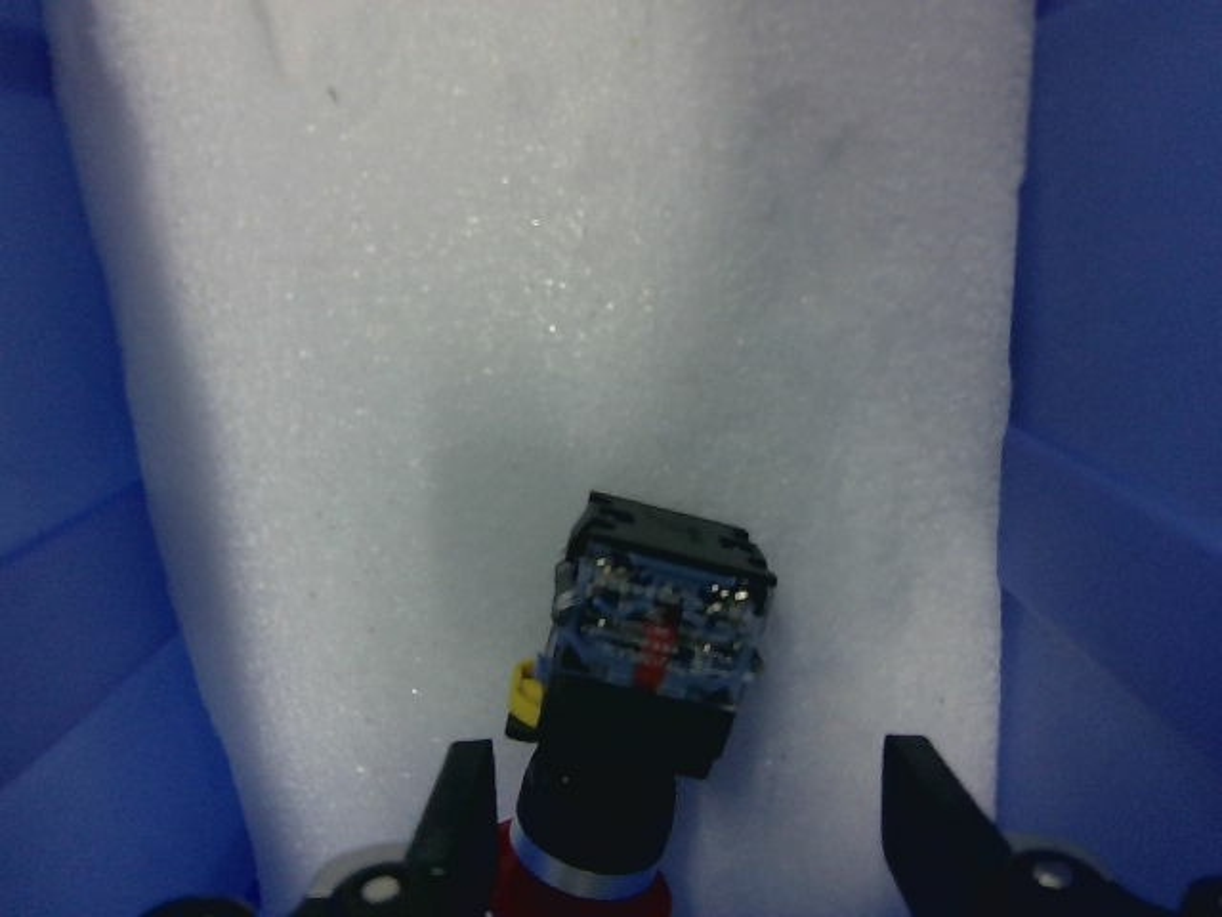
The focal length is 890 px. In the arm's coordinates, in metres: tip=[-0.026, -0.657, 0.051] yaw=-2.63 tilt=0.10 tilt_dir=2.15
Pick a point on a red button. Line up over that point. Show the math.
Red button: pixel (650, 671)
Going straight down, the gripper lands at: (684, 779)
Offset right in the image ≈ -0.007 m
Offset up in the image ≈ 0.023 m
Image right, in the arm's axes = (cos(yaw), sin(yaw)) = (cos(-2.63), sin(-2.63)) = (-0.872, -0.490)
Image up, in the arm's axes = (-sin(yaw), cos(yaw)) = (0.490, -0.872)
Move = offset right * image right + offset up * image up = -0.007 * (-0.872, -0.490) + 0.023 * (0.490, -0.872) = (0.017, -0.017) m
Goal = tip + move = (-0.026, -0.657) + (0.017, -0.017) = (-0.009, -0.674) m
Distance to move = sqrt(0.017^2 + (-0.017)^2) = 0.024 m
Lined up to begin with (within 0.02 m)? 0.024 >= 0.02, so no
